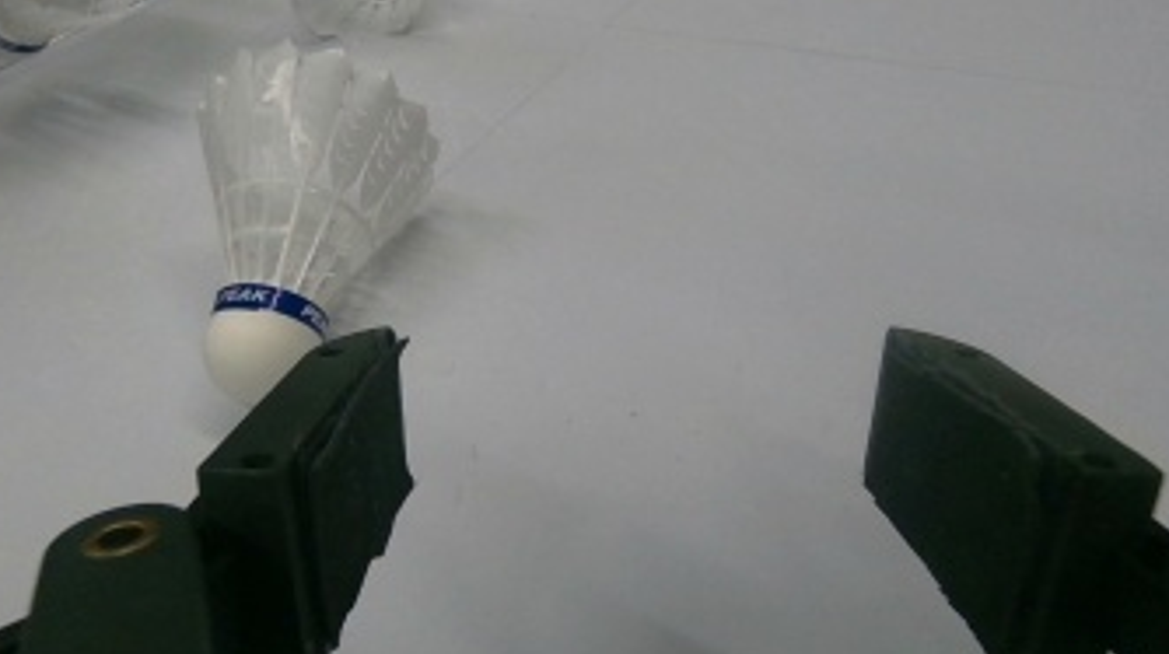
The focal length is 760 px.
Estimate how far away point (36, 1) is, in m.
0.267
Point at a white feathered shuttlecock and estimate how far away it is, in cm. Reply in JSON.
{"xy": [323, 148], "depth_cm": 17.8}
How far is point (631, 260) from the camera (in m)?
0.202
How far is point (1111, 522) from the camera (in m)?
0.069
